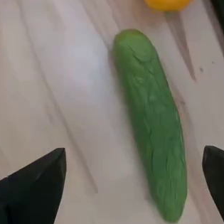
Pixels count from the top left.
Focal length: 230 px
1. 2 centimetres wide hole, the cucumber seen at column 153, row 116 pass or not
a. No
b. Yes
a.
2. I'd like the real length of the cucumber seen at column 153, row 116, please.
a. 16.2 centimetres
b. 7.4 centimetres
a.
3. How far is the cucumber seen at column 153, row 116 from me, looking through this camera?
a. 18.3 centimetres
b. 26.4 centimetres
a.
